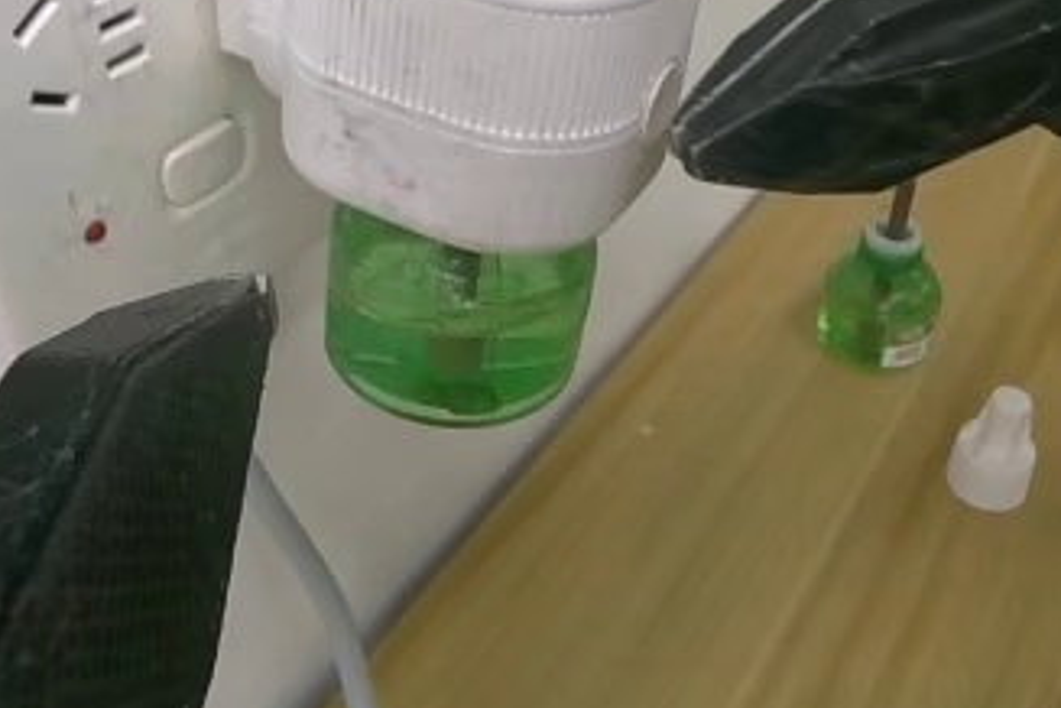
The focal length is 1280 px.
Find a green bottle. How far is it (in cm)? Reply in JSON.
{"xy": [455, 339], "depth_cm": 19.4}
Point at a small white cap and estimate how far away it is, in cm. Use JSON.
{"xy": [994, 446], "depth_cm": 42.6}
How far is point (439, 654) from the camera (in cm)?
38.7
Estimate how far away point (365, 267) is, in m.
0.19
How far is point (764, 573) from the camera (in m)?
0.41
